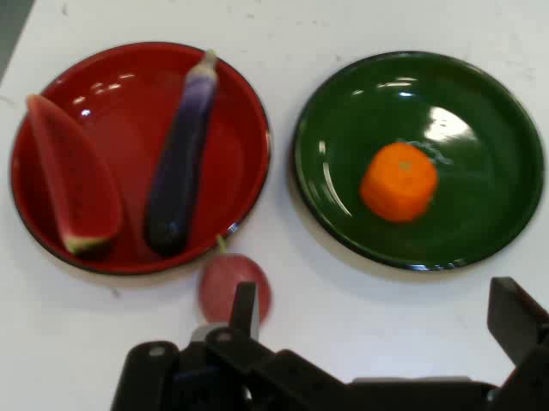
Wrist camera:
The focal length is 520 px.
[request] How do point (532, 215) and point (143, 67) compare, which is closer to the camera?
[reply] point (532, 215)
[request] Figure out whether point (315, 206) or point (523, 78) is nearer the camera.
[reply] point (315, 206)
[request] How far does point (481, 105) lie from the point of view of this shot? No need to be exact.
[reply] 50 cm
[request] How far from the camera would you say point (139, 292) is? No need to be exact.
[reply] 47 cm
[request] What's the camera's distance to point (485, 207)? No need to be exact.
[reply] 47 cm
